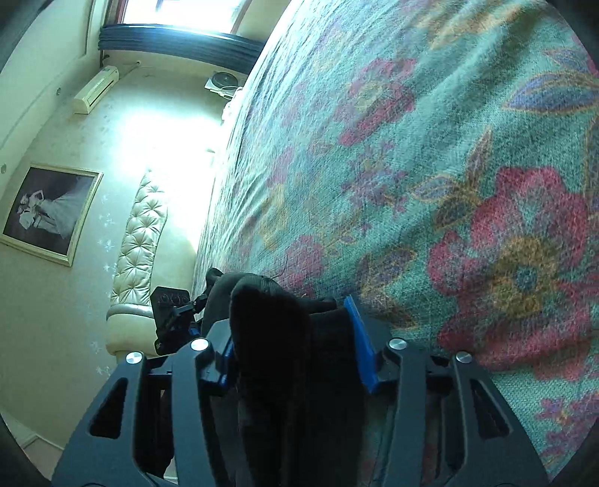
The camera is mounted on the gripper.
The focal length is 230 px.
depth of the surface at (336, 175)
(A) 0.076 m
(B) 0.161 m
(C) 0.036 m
(B)
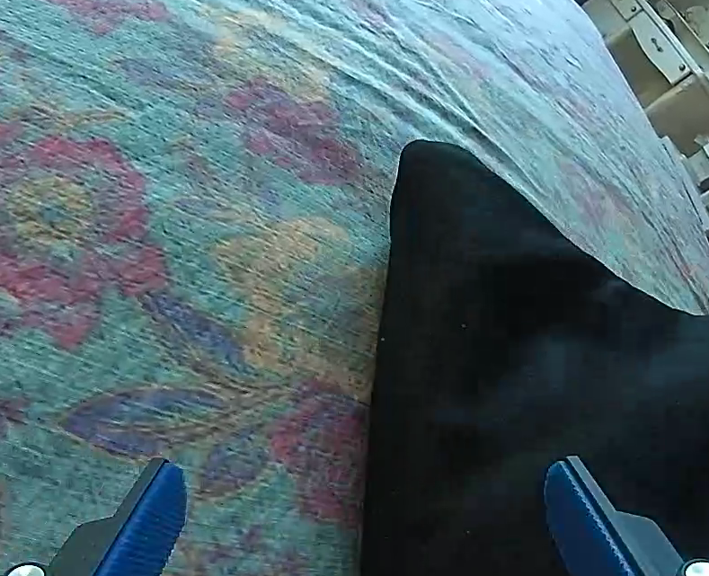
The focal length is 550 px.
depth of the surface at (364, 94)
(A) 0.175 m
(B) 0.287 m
(B)
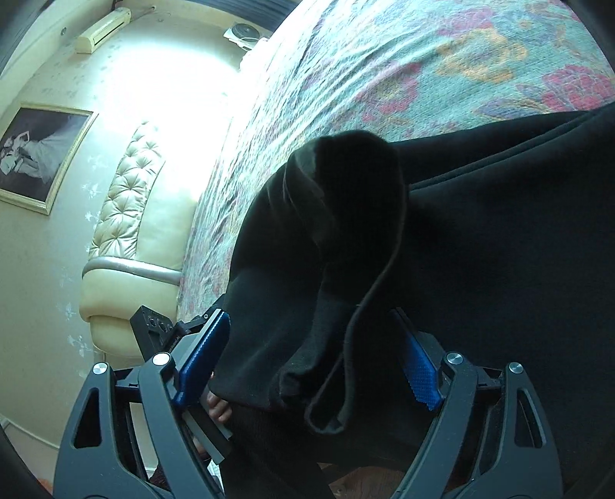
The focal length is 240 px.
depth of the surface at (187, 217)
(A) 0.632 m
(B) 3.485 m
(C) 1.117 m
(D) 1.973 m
(C)
